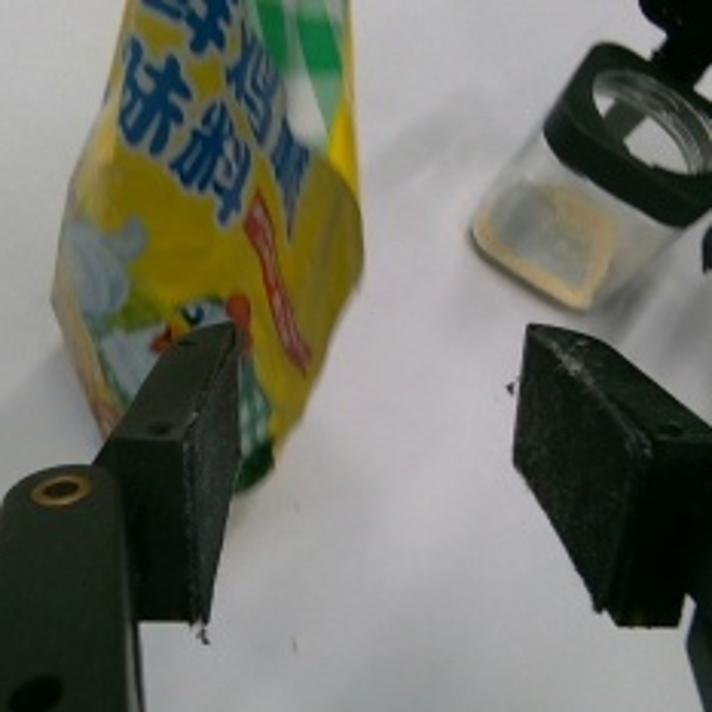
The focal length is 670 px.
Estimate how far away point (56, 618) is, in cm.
5.5
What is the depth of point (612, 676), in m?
0.240
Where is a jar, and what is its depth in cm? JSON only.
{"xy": [600, 184], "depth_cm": 25.6}
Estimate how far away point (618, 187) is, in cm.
25.3
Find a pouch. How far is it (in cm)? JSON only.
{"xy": [200, 230], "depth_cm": 15.2}
